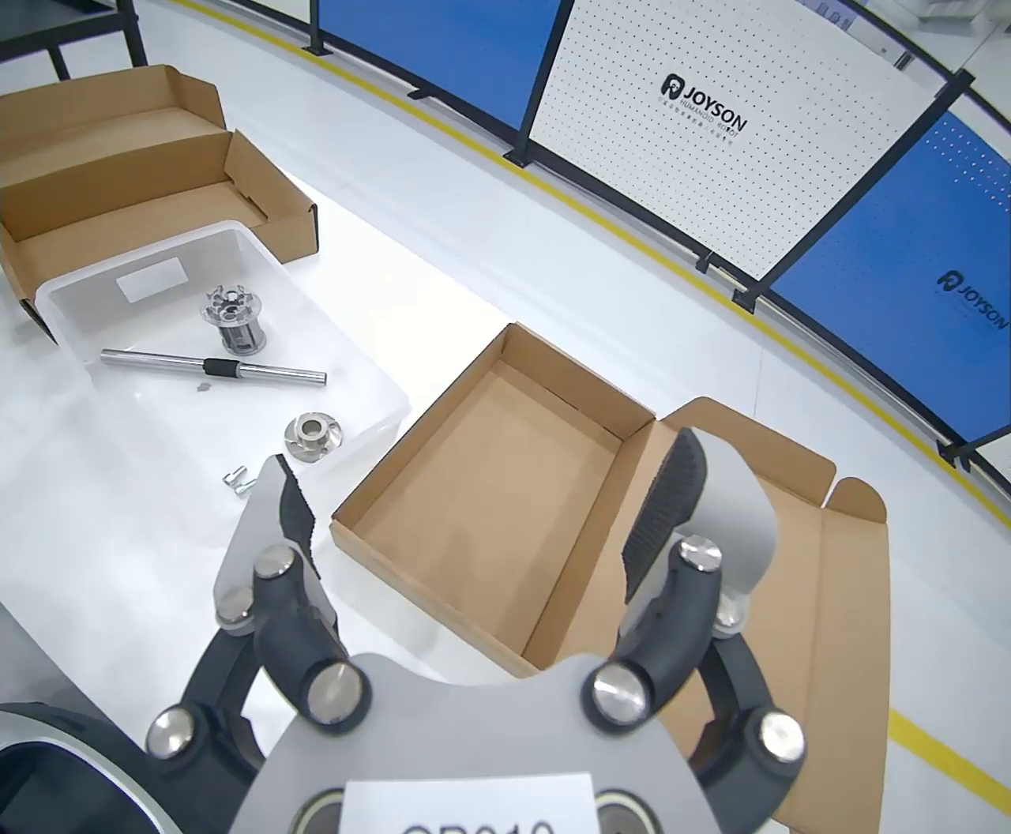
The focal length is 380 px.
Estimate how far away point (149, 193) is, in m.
0.48
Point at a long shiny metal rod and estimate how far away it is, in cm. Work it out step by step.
Position in the image: (230, 369)
Opposite edges: (100, 357), (326, 377)
Size in pixels = √((326 − 100)² + (377 − 357)²) = 227 px
Physical size ≈ 22.7 cm
Distance = focal length × physical size / size in pixels = 380 × 22.7 / 227 = 38.0 cm
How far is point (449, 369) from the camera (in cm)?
46.8
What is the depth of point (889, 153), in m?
1.16
